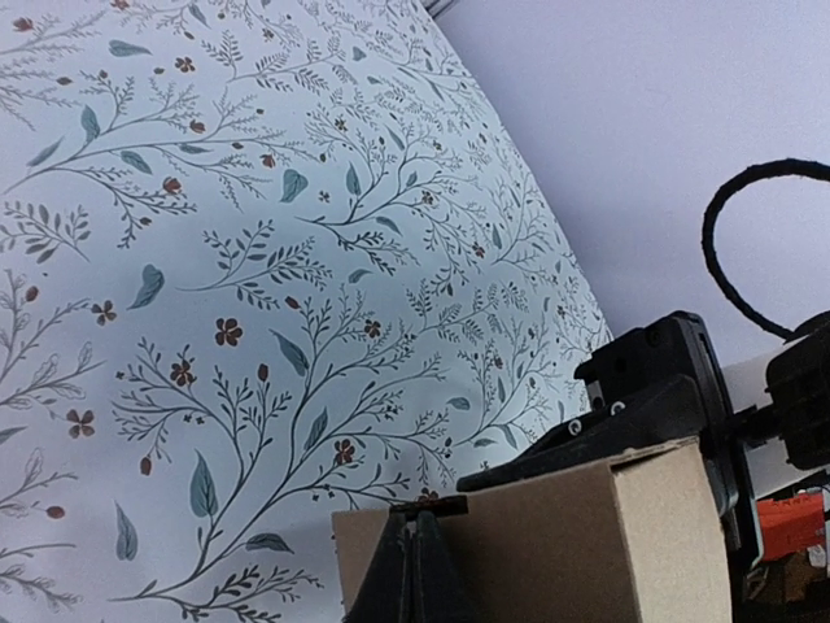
How far away from the fingertips is the box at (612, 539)?
=> It's 46mm.
